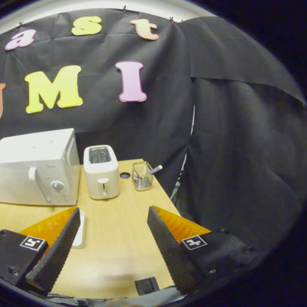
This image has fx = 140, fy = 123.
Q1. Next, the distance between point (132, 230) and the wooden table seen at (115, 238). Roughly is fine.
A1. 7 centimeters

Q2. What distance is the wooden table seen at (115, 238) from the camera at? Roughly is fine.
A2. 34 centimeters

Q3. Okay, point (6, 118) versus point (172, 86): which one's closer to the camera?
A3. point (6, 118)

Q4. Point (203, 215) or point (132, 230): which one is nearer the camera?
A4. point (132, 230)

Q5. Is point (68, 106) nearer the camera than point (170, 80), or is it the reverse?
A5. point (68, 106)

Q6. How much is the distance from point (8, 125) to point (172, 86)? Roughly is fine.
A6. 106 centimeters

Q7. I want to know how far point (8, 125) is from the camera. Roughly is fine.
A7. 43 centimeters

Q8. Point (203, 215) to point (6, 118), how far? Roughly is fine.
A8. 147 centimeters

